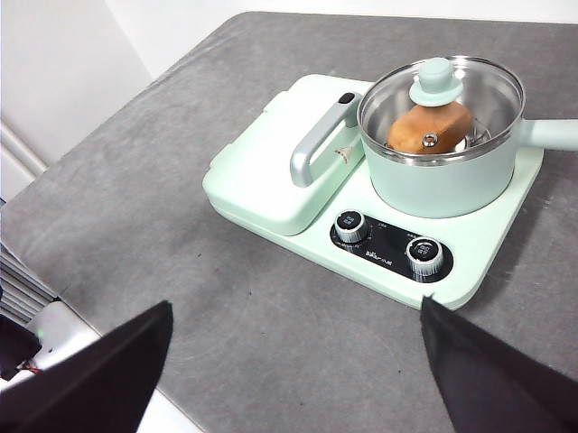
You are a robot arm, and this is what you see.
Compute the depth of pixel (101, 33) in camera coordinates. 134.8 cm
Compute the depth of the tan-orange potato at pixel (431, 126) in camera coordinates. 39.9 cm
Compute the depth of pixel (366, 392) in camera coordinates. 39.5 cm
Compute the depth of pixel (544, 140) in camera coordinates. 38.9 cm
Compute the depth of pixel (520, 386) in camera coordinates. 7.5 cm
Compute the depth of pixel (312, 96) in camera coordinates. 58.0 cm
